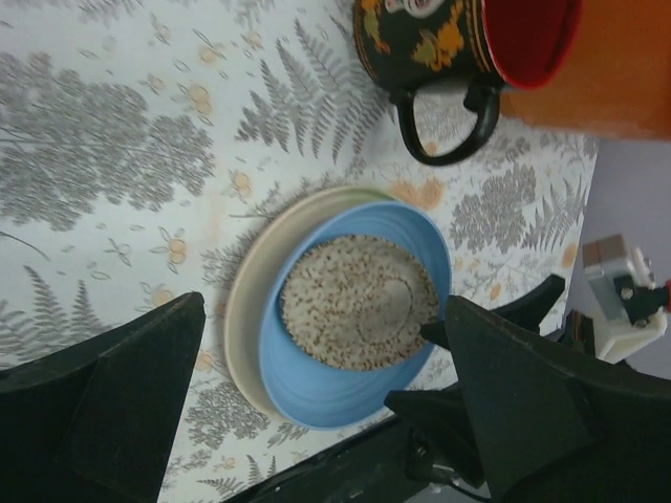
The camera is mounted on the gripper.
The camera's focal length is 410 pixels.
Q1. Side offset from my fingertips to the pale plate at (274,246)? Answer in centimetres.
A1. 3.7 centimetres left

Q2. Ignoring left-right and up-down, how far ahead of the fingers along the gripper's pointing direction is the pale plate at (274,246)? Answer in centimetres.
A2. 10.8 centimetres

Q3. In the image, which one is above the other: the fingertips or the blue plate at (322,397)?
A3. the fingertips

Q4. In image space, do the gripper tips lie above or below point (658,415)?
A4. above

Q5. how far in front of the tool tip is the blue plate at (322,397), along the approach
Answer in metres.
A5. 0.049 metres

